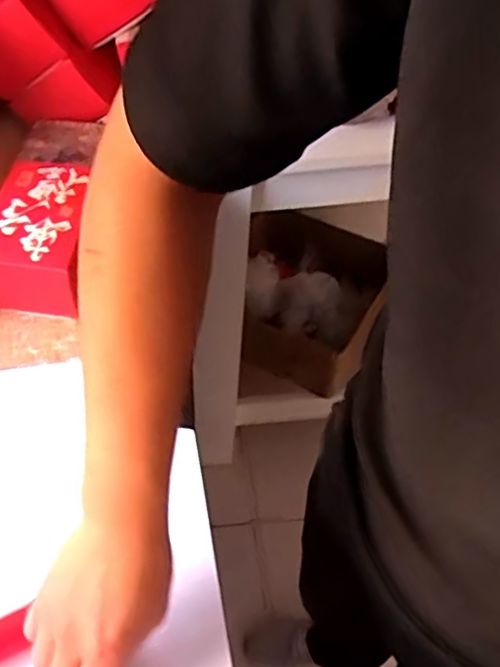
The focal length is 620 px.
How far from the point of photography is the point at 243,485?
1.27 m

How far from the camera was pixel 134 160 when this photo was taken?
316 mm

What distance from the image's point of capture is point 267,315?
1.25m

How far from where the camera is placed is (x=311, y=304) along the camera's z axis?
4.196ft

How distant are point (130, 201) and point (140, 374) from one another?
0.297 feet

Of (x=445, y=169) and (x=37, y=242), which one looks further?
(x=37, y=242)

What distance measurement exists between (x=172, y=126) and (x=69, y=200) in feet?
1.00

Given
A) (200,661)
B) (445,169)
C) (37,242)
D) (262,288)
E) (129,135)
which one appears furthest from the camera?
(262,288)

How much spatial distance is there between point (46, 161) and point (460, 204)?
473mm

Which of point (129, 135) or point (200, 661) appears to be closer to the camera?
point (129, 135)

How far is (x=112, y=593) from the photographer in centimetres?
32.5

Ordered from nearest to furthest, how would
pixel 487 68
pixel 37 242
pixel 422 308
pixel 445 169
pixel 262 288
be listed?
1. pixel 487 68
2. pixel 445 169
3. pixel 422 308
4. pixel 37 242
5. pixel 262 288

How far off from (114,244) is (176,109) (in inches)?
2.77

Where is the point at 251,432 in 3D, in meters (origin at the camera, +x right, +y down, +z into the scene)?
(0.002, 0.209, 1.283)

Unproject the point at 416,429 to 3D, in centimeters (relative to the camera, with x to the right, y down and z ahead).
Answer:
(8.0, 4.9, 31.1)

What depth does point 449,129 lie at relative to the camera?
0.760 ft

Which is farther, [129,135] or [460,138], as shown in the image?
[129,135]

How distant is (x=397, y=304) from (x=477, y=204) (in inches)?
2.18

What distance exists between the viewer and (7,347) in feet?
1.82

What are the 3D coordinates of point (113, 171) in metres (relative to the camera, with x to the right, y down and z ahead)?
(-0.071, -0.081, 0.326)

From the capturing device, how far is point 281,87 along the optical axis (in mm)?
274

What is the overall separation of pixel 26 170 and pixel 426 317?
45.9 cm

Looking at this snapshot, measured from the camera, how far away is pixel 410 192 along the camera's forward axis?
256mm
